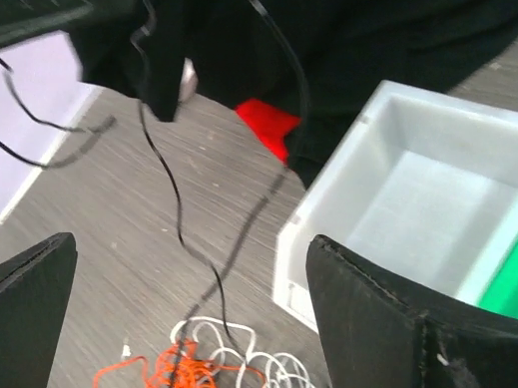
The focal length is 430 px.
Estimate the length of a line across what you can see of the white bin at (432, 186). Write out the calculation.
Physical span ~ 12.1 cm
Edges: (332, 156), (501, 262)
Span in the image = sqrt((501 - 332)**2 + (262 - 156)**2) = 199 px
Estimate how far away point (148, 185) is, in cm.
51.0
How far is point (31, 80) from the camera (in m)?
0.669
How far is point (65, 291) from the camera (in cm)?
13.9
